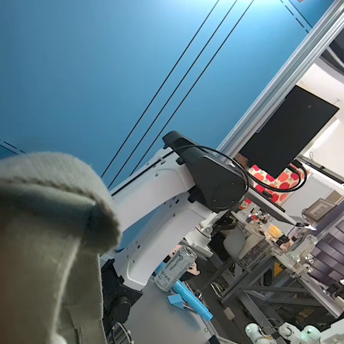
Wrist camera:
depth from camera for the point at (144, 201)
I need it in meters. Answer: 0.479 m.
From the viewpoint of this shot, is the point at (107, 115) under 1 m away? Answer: Yep.
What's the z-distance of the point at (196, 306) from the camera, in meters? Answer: 1.042 m.
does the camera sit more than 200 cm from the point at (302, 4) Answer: Nope.
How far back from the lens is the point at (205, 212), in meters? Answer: 0.528 m.
